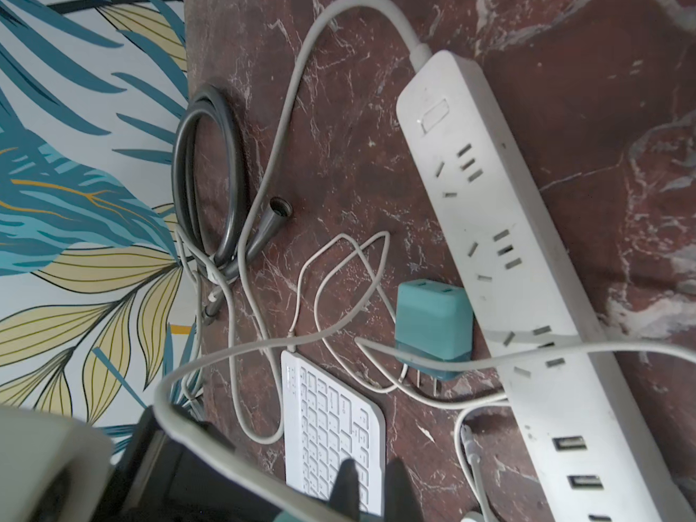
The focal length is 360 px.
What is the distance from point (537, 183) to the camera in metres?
0.16

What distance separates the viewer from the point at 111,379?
61.8 centimetres

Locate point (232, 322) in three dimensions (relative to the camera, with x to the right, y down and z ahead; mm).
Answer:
(-129, 66, 410)

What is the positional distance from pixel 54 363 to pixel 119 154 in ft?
1.02

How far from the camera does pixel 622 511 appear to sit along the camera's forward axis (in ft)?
0.41

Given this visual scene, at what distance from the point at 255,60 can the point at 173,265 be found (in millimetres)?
395

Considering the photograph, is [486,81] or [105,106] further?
[105,106]

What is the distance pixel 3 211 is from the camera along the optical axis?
49.0 centimetres

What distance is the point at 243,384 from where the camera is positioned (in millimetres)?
492

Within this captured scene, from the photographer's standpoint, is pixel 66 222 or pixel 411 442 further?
pixel 66 222

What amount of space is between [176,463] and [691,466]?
0.651 ft

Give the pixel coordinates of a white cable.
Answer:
(254, 487)

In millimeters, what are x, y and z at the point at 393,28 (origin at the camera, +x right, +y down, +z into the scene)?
(29, -134, 224)

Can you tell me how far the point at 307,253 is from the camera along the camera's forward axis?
1.080ft

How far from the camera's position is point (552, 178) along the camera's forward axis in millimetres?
159

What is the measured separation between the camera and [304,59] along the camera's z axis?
0.948 ft

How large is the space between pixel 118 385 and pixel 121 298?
5.79 inches

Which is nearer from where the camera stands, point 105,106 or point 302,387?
point 302,387
